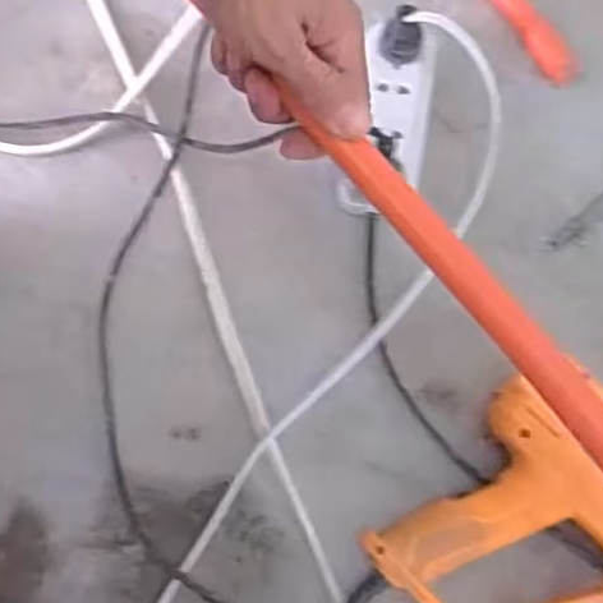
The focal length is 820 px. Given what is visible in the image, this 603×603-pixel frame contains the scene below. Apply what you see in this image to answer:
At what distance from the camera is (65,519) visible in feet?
1.86

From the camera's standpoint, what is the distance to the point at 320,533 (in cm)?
56.2

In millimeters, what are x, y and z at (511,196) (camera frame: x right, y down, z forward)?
(162, -81, 640)

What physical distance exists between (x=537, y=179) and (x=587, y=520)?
0.26 meters

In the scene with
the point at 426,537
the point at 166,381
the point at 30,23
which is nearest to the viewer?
the point at 426,537

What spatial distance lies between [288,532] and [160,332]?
0.17 metres

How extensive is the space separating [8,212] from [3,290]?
6.4 cm

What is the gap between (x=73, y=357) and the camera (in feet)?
1.95

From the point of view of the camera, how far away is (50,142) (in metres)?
0.64

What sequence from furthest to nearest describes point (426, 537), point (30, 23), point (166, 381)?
point (30, 23), point (166, 381), point (426, 537)

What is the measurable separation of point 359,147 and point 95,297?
0.28 m

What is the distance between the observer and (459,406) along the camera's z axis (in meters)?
0.59

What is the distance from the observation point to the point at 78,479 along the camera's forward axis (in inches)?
22.63

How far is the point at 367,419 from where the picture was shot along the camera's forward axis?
59.4 centimetres

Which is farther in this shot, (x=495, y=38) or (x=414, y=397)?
(x=495, y=38)

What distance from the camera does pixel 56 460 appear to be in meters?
0.58

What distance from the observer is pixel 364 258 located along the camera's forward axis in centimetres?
61.9

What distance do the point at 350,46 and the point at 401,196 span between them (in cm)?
7.8

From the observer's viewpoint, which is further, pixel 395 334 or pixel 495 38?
pixel 495 38

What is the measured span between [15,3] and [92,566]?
1.492 ft

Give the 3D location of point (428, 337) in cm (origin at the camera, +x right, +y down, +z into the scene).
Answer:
(9.2, 2.7, 60.1)

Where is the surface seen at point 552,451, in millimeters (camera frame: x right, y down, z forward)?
(160, 96, 530)
